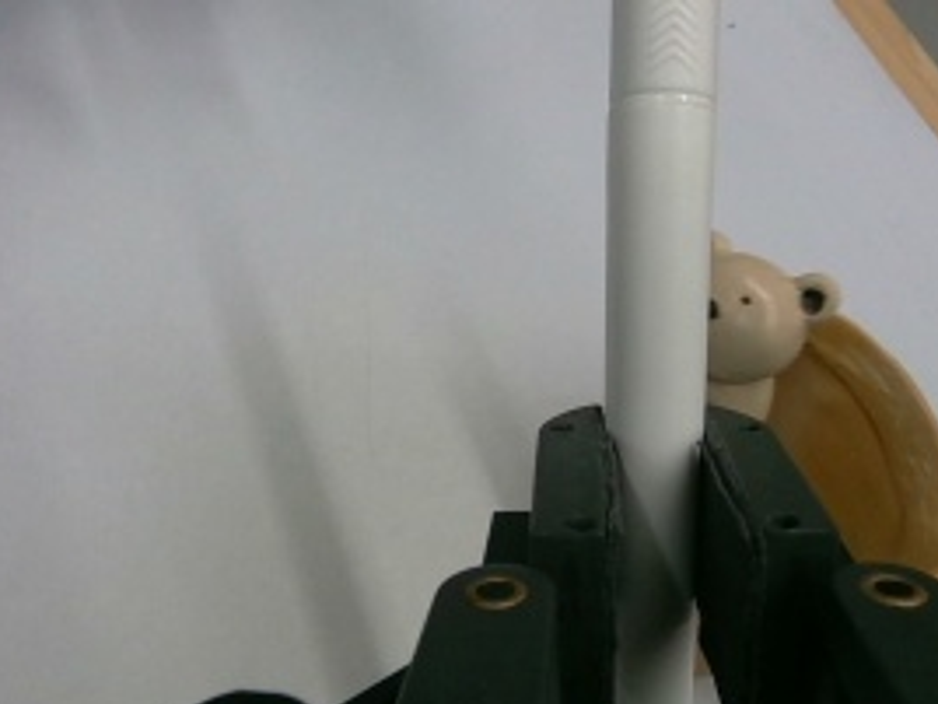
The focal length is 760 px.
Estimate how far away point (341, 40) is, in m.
0.287
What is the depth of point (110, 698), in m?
0.163
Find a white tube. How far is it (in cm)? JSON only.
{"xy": [663, 40], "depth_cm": 7.8}
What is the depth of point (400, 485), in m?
0.209
